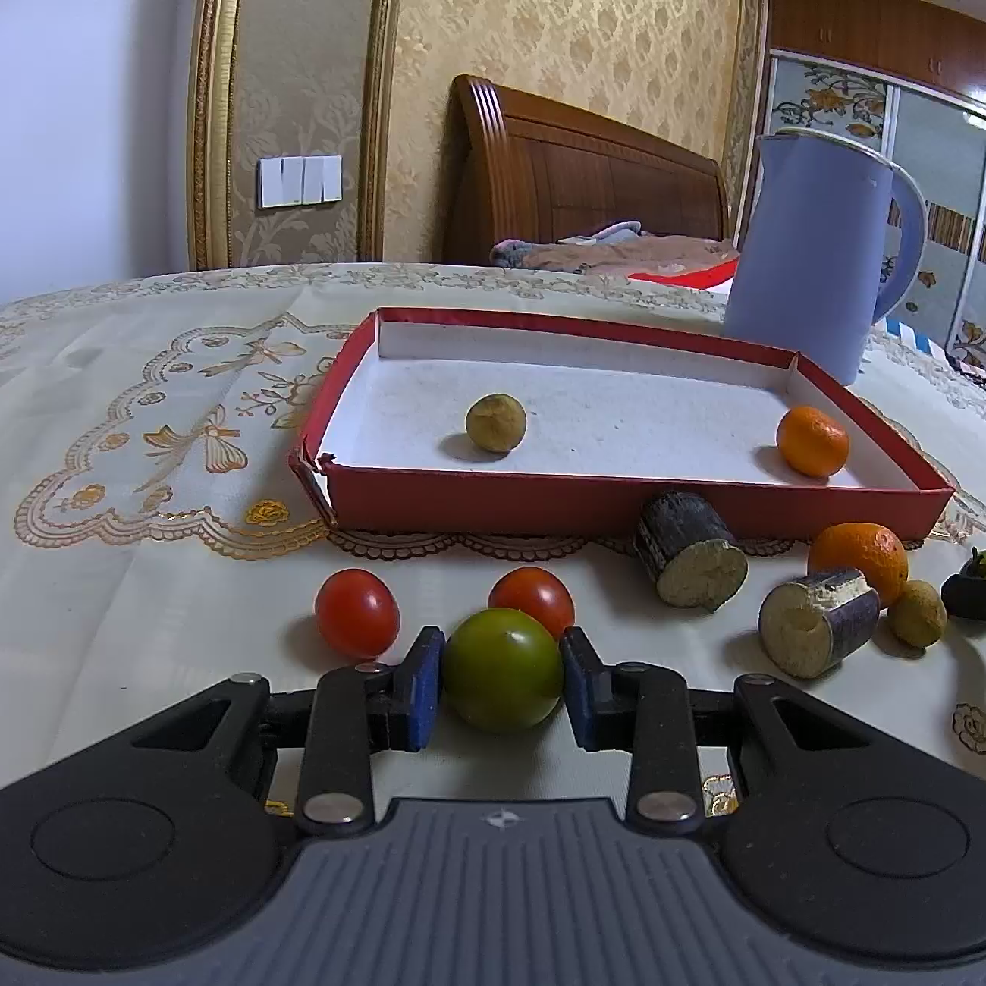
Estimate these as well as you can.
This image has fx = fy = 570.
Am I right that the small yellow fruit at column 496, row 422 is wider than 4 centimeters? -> no
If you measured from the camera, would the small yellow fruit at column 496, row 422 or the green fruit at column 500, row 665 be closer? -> the green fruit
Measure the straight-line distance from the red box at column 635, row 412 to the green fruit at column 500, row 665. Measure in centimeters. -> 23.1 centimeters
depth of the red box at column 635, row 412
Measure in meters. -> 0.326 meters
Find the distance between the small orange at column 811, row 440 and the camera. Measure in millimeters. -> 275 millimeters
